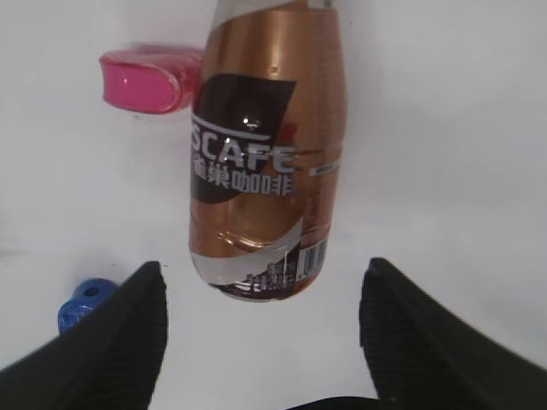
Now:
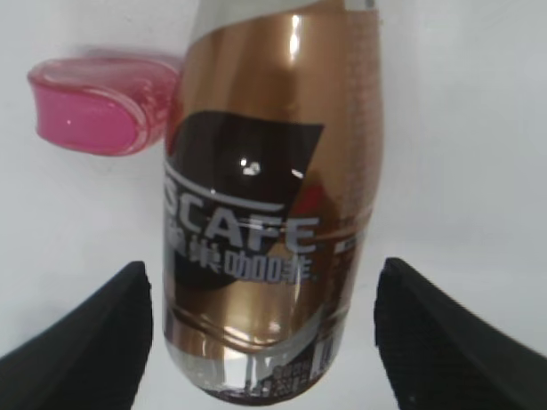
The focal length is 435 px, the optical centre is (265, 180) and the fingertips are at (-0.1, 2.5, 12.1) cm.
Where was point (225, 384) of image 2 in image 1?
[232, 278]
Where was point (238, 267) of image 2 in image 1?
[241, 183]
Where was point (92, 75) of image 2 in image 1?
[143, 58]
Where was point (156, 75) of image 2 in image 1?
[186, 61]
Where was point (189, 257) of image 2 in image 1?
[208, 179]
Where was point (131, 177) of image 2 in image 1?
[168, 136]
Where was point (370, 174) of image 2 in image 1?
[334, 120]
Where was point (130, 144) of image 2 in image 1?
[168, 104]
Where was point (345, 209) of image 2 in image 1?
[314, 143]
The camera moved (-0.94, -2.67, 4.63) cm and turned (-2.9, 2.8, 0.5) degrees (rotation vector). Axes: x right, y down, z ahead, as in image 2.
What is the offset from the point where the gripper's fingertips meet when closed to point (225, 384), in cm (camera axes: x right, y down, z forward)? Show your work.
In image 1: (232, 278)
Lens distortion: small
With the camera's turn undone = (232, 278) rotated by (2.9, -2.8, -0.5) degrees = (212, 256)
Shift in y = 256 - 384 = -128 px
Pixels from centre = 256 - 180 = 76 px
Depth = (focal length * move down - pixels from centre * move ahead) / shift = (435 * (-2.67) - 76 * 4.63) / (-128) = (-1161.45 - 351.88) / (-128) = -1513.33 / (-128) = 11.8 cm
Right of the camera = (x - centre x) * depth / focal length = (225 - 265) * 11.8 / 435 = -1.1 cm
Down from the camera = (y - centre y) * depth / focal length = (384 - 180) * 11.8 / 435 = 5.5 cm
From the fingertips = (right, down, depth) - fingertips = (-1.1, 5.5, 11.8) - (-0.1, 2.5, 12.1) = (-1.0, 3.0, -0.3) cm
Between the fingers? no
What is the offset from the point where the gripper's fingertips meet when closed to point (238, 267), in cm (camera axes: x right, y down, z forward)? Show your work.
In image 1: (241, 183)
Lens distortion: small
With the camera's turn undone = (241, 183) rotated by (2.9, -2.8, -0.5) degrees = (219, 161)
Shift in y = 161 - 267 = -106 px
Pixels from centre = 161 - 180 = -19 px
Depth = (focal length * move down - pixels from centre * move ahead) / shift = (435 * (-2.67) - (-19) * 4.63) / (-106) = (-1161.45 - (-87.97)) / (-106) = -1073.48 / (-106) = 10.1 cm
Right of the camera = (x - centre x) * depth / focal length = (238 - 265) * 10.1 / 435 = -0.6 cm
Down from the camera = (y - centre y) * depth / focal length = (267 - 180) * 10.1 / 435 = 2.0 cm
From the fingertips = (right, down, depth) - fingertips = (-0.6, 2.0, 10.1) - (-0.1, 2.5, 12.1) = (-0.5, -0.5, -2.0) cm
Between the fingers? maybe
